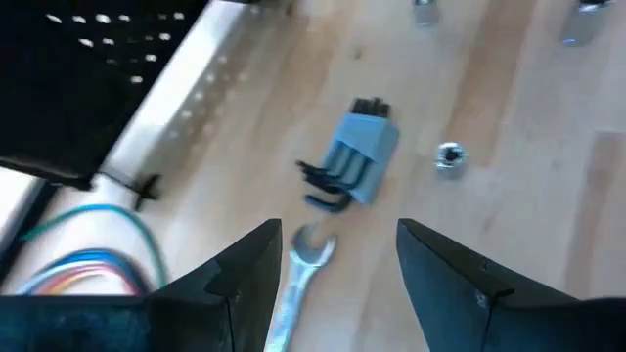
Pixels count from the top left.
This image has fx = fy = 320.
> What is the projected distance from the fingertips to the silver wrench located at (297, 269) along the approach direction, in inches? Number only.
3.0
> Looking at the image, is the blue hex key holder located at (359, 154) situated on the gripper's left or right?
right
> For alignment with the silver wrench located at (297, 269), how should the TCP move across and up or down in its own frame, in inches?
0.8 to the left; 2.8 down
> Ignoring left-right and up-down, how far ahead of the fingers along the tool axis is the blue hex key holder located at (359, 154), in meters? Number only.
0.102
